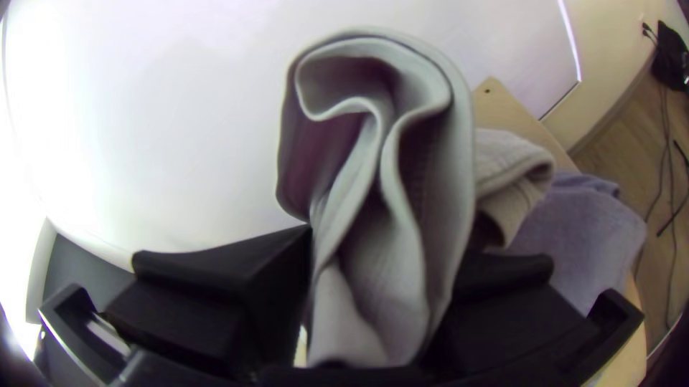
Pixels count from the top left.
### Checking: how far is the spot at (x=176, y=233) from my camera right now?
71.1cm.

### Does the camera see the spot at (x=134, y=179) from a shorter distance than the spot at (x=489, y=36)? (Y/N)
N.

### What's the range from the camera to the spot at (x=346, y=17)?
32.2cm.

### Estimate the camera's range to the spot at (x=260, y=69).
36.5cm.

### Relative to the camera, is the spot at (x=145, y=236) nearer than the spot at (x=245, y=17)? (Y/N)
N.

